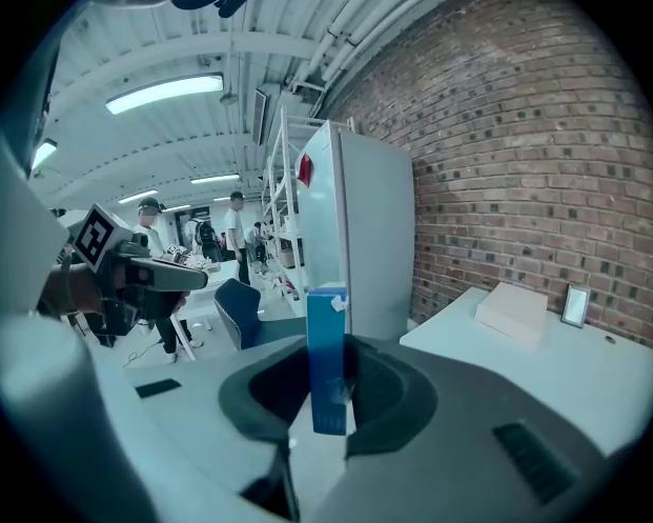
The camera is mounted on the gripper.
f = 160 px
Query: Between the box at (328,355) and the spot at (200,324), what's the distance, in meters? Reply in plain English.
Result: Around 2.38 m.
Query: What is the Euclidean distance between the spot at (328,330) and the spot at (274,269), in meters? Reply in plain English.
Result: I get 2.75 m.
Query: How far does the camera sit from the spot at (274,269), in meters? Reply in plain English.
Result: 2.68 m, roughly.
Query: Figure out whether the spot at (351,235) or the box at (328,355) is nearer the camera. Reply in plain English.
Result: The box at (328,355) is in front.
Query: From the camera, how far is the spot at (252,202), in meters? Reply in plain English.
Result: It's roughly 3.75 m from the lens.
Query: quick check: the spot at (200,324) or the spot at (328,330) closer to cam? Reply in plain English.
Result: Should be the spot at (328,330).
